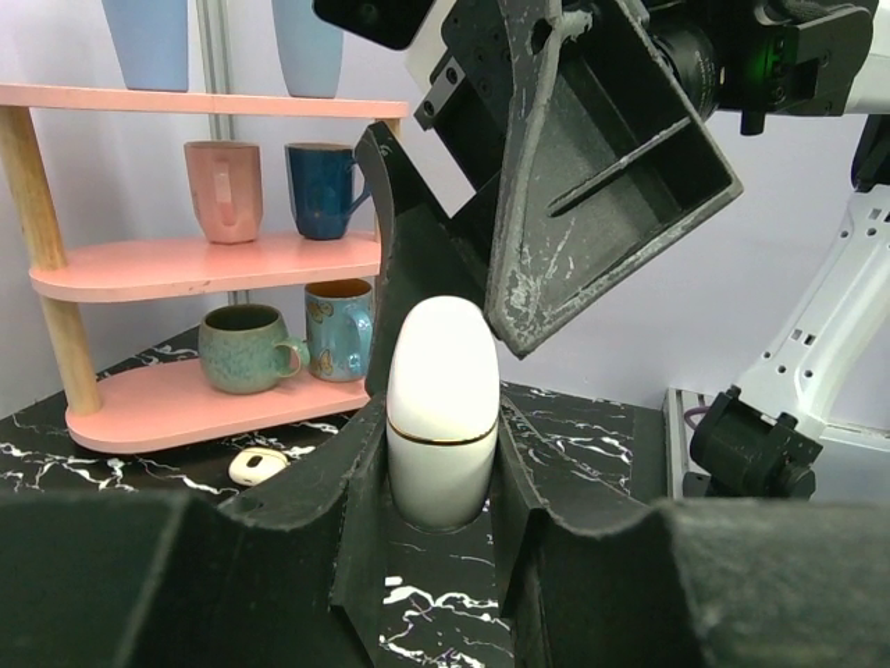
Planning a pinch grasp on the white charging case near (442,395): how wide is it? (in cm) 2.2 cm
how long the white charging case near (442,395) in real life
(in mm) 49 mm
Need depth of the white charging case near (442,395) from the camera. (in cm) 10.3 cm
